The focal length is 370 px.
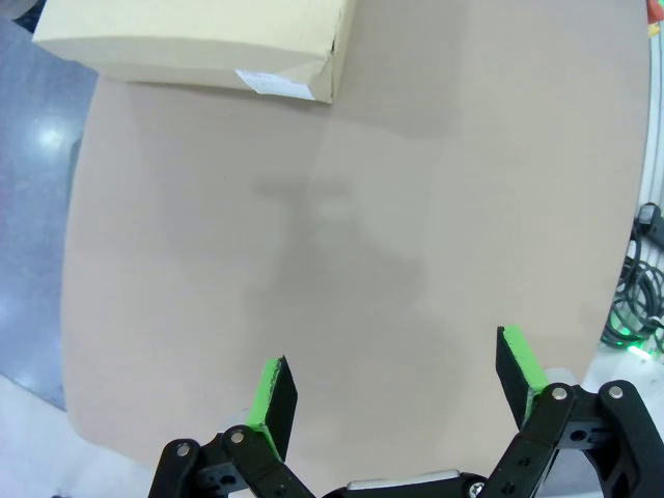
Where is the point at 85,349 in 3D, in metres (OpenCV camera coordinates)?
(-0.279, 0.090, 0.341)

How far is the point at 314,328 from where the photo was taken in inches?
13.30

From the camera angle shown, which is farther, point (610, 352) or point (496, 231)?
point (610, 352)

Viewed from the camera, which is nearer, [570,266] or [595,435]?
[595,435]

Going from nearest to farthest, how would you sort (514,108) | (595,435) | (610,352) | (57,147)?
(595,435) < (514,108) < (610,352) < (57,147)

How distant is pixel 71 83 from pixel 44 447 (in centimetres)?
177.4

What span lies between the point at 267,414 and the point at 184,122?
0.956 ft

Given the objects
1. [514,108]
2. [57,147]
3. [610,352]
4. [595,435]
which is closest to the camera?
[595,435]

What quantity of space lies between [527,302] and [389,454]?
0.21 meters

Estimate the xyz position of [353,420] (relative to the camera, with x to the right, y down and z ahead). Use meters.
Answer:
(0.014, 0.155, 0.356)

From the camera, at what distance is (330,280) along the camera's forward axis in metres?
0.33

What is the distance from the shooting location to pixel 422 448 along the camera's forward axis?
1.197ft

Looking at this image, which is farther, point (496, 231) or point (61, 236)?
point (61, 236)

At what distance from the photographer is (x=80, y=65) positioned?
1077mm

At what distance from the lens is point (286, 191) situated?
317mm

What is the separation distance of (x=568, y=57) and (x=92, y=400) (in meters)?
0.65

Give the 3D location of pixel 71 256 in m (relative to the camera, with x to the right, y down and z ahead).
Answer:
(-0.282, -0.011, 0.324)

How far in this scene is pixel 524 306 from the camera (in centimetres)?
33.6

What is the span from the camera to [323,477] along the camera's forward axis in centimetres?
37.0

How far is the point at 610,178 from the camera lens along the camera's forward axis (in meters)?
0.31

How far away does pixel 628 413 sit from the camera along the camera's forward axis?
0.07 meters

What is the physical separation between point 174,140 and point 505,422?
1.453 ft

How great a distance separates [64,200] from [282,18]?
4.733 ft
